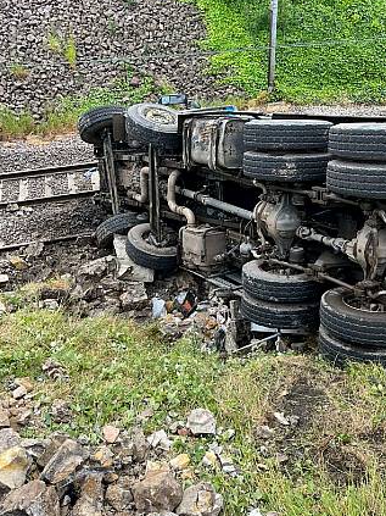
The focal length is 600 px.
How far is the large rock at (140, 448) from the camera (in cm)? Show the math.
Edge pixels: (141, 430), (139, 462)
Actual span ≈ 17.5 cm
Apparent span = √((141 − 139)² + (462 − 430)²) = 32 px
Distance from the camera = focal length × actual span / apparent span = 600 × 17.5 / 32 = 328.1 cm
